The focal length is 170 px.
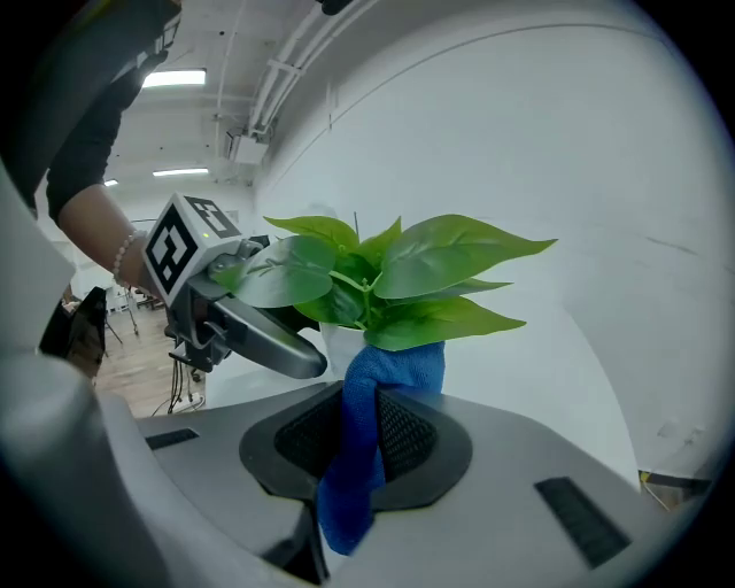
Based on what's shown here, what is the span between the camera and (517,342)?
551 mm

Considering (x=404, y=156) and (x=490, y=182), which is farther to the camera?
(x=404, y=156)

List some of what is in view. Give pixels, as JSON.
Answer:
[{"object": "blue cloth", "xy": [396, 366]}, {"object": "lowest leaves", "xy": [442, 270]}]

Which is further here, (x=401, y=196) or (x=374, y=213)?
(x=374, y=213)

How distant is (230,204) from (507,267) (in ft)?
19.799

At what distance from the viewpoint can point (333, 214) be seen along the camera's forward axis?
1.392 meters

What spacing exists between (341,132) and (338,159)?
0.798 feet

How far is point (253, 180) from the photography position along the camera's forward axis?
3.879 meters

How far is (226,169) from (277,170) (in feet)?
7.081

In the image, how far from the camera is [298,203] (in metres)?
1.937

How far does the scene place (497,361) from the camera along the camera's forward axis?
613 mm

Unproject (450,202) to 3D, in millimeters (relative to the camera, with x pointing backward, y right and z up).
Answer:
(-707, 383, 417)

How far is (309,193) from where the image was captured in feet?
5.528

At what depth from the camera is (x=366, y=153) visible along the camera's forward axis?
101.2 centimetres

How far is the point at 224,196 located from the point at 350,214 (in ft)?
16.536

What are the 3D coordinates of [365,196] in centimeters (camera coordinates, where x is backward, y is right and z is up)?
(-109.8, -1.3, 65.5)

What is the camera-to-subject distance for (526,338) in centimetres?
52.3

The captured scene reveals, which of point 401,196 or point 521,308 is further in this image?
point 401,196
